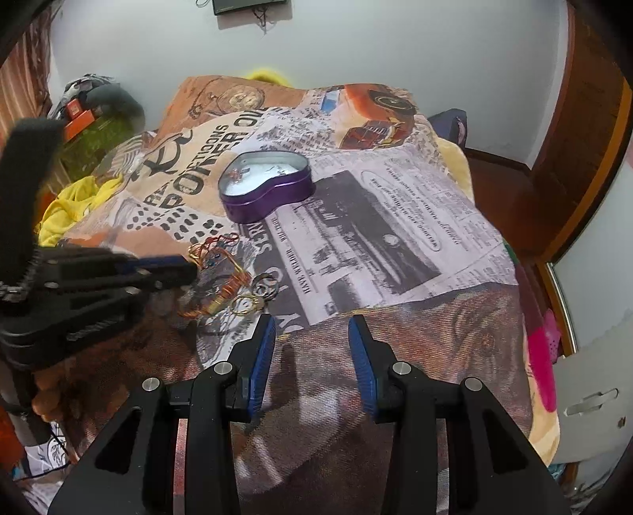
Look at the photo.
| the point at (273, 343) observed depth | 0.109 m |
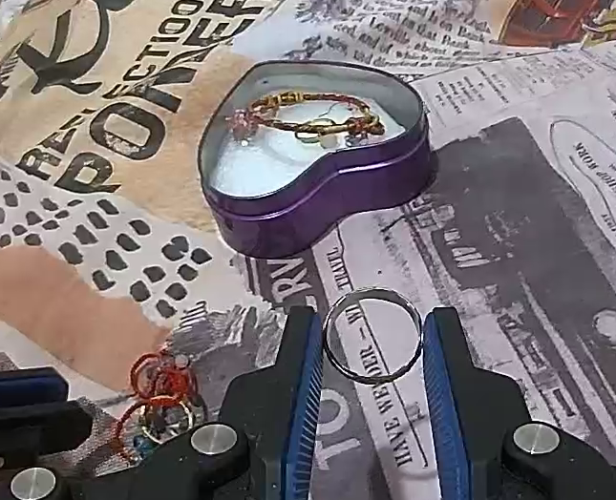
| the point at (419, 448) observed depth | 0.174 m |
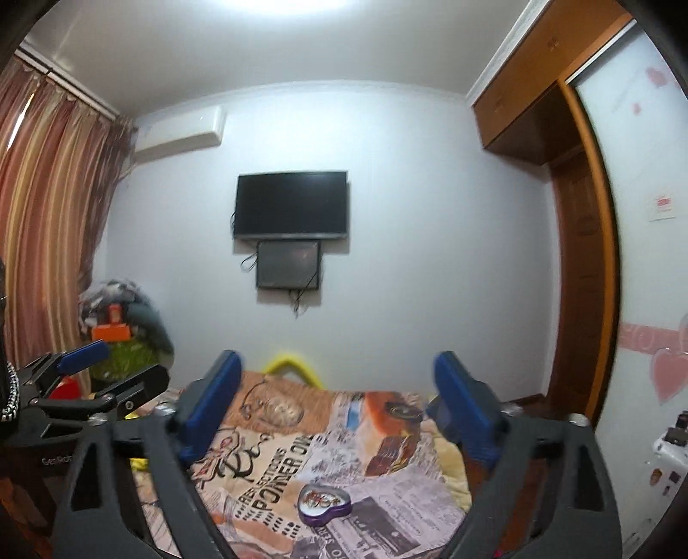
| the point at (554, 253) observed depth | 1.608 m |
